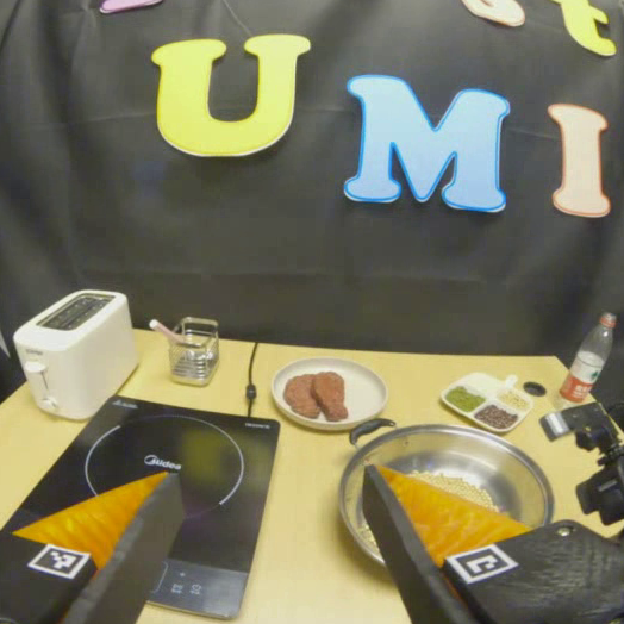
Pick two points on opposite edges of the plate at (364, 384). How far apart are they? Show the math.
True span: about 21.6 cm
Edge pixels: (273, 394), (387, 394)
Apparent span = 387 - 273 = 114 px
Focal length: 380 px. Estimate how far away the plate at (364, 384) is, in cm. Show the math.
Depth = focal length * true span / apparent span = 380 * 21.6 / 114 = 72.0 cm
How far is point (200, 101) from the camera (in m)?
0.718
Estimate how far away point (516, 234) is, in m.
0.758
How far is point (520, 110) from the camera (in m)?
0.643
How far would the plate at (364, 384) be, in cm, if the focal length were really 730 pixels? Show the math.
Depth = focal length * true span / apparent span = 730 * 21.6 / 114 = 138.3 cm
